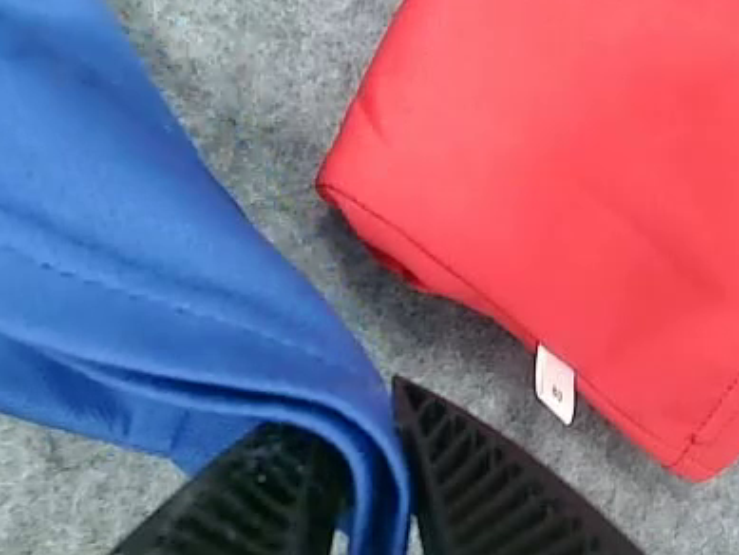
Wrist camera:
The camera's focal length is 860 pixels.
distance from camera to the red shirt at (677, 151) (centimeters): 21.5
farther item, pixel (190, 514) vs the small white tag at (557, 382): small white tag at (557, 382)
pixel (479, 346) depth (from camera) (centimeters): 23.3
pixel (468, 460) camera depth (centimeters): 11.6
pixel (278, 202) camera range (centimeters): 20.8
